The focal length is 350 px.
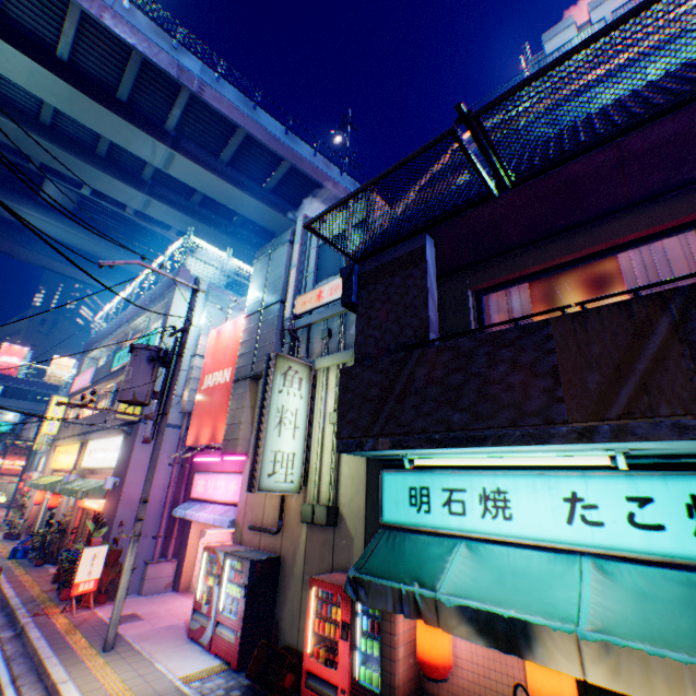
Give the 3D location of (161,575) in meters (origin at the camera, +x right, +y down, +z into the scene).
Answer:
(-6.63, 8.06, 12.38)

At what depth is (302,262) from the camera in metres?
12.2

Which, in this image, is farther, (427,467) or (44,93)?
(44,93)

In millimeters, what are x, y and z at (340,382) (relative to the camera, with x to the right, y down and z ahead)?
(-116, 520, 5194)

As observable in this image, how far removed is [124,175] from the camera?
25098mm

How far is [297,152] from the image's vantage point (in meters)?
25.0

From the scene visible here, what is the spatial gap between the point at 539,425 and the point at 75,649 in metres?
11.1

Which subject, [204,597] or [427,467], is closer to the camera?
[427,467]

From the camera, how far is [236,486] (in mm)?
11758

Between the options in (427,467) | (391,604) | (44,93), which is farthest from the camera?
(44,93)

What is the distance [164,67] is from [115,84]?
3504 mm

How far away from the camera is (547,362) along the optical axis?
3377 mm

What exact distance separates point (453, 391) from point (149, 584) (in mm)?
13780

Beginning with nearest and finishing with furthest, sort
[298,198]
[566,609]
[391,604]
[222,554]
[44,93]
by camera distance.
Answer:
[566,609]
[391,604]
[222,554]
[44,93]
[298,198]

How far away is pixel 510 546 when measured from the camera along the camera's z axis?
157 inches

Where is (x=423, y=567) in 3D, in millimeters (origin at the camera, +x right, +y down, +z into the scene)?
(925, 2699, 4294)

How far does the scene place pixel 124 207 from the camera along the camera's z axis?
29685 mm

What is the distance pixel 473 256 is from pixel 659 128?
247 cm

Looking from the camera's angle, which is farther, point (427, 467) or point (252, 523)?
point (252, 523)

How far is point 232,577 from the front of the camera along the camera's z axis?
8688mm

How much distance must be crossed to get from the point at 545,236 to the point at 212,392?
40.2 ft

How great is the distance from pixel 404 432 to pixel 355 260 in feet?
9.91

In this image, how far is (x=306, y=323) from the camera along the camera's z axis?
34.8ft
